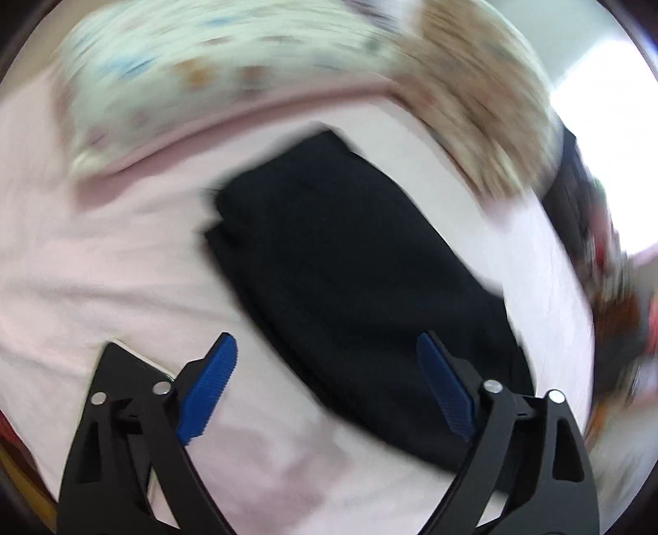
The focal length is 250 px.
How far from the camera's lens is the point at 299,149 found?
0.24 meters

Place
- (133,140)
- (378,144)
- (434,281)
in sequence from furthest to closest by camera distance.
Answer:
(378,144) → (434,281) → (133,140)

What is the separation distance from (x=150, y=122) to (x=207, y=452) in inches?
11.15

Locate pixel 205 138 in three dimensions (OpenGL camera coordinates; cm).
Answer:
(-13.8, 14.8, -23.5)

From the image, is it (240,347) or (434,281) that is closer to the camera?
(240,347)

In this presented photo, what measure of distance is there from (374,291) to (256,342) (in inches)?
4.58

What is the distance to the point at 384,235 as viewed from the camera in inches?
9.56

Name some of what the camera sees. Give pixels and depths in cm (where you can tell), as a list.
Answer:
- black fabric pants (350, 280): 22.7 cm
- pale pink bedsheet (82, 263)

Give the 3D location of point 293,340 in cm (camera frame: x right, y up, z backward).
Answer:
(-2.8, -5.8, -20.0)

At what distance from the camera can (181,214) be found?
8.00 inches

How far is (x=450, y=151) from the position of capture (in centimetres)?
44.2

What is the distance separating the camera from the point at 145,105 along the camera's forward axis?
139 mm

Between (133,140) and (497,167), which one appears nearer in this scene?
(133,140)

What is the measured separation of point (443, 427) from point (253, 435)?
19.9 centimetres

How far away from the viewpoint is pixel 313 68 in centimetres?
24.4

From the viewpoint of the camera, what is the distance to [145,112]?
5.65 inches

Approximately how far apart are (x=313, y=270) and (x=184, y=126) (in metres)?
0.19

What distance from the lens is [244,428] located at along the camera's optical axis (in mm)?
167
